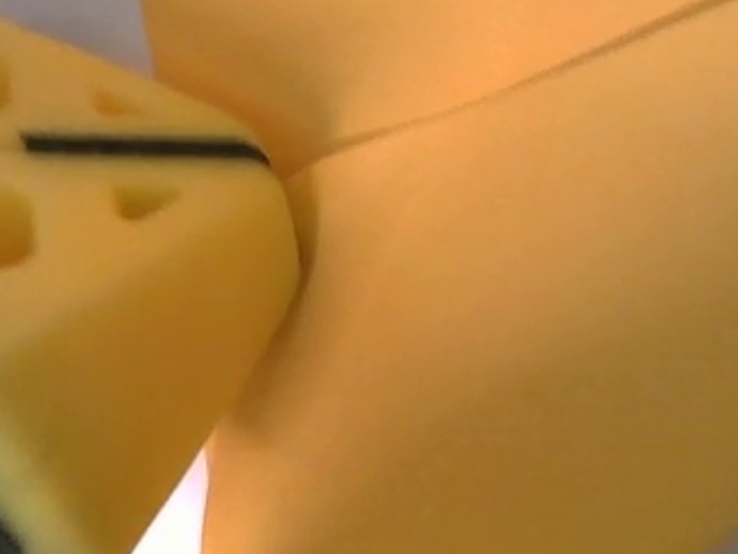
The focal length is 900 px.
estimated depth of the point at (433,82) ... 7.9 cm
the point at (693,487) distance from lens ... 7.0 cm
distance camera to the point at (356,39) ... 8.2 cm
the point at (28,489) distance from lens ... 6.3 cm
the point at (100,390) depth ... 6.6 cm
3D dist the point at (28,489) to the point at (100,390) ... 0.9 cm
